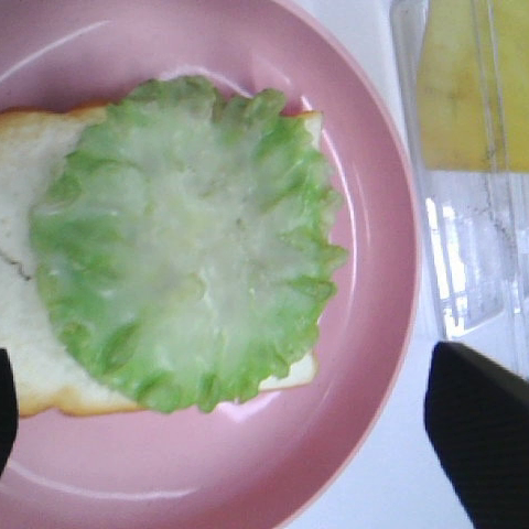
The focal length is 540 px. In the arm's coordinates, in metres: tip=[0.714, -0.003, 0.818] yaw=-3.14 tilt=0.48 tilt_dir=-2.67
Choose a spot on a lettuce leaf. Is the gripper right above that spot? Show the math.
Lettuce leaf: at (186, 258)
Going straight down, the gripper lands at: (140, 313)
Gap right in the picture: about 0.017 m
Gap up in the picture: about 0.017 m
Picture right, in the arm's axes = (cos(yaw), sin(yaw)) = (cos(-3.14), sin(-3.14)) = (-1.000, -0.002)
Picture up, in the arm's axes = (-sin(yaw), cos(yaw)) = (0.002, -1.000)
Move = gap right * picture right + gap up * picture up = 0.017 * (-1.000, -0.002) + 0.017 * (0.002, -1.000) = (-0.017, -0.017) m
Goal = tip + move = (0.714, -0.003) + (-0.017, -0.017) = (0.697, -0.020) m
Length of the move = sqrt((-0.017)^2 + (-0.017)^2) = 0.024 m
Lined up (within 0.02 m)? 0.024 >= 0.02, so no
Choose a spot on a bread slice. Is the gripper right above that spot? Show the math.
Bread slice: at (10, 160)
Going straight down, the gripper lands at: (140, 313)
Gap right in the picture: about -0.036 m
Gap up in the picture: about 0.047 m
Picture right, in the arm's axes = (cos(yaw), sin(yaw)) = (cos(-3.14), sin(-3.14)) = (-1.000, -0.002)
Picture up, in the arm's axes = (-sin(yaw), cos(yaw)) = (0.002, -1.000)
Move = gap right * picture right + gap up * picture up = -0.036 * (-1.000, -0.002) + 0.047 * (0.002, -1.000) = (0.036, -0.047) m
Goal = tip + move = (0.714, -0.003) + (0.036, -0.047) = (0.750, -0.050) m
Length of the move = sqrt(0.036^2 + (-0.047)^2) = 0.059 m
Lined up (within 0.02 m)? 0.059 >= 0.02, so no
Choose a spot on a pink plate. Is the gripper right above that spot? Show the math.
Pink plate: at (238, 465)
Going straight down, the gripper lands at: (140, 313)
Gap right in the picture: about 0.050 m
Gap up in the picture: about -0.076 m
Picture right, in the arm's axes = (cos(yaw), sin(yaw)) = (cos(-3.14), sin(-3.14)) = (-1.000, -0.002)
Picture up, in the arm's axes = (-sin(yaw), cos(yaw)) = (0.002, -1.000)
Move = gap right * picture right + gap up * picture up = 0.050 * (-1.000, -0.002) + (-0.076) * (0.002, -1.000) = (-0.050, 0.076) m
Goal = tip + move = (0.714, -0.003) + (-0.050, 0.076) = (0.664, 0.073) m
Length of the move = sqrt((-0.050)^2 + 0.076^2) = 0.091 m
Lined up (within 0.02 m)? 0.091 >= 0.02, so no
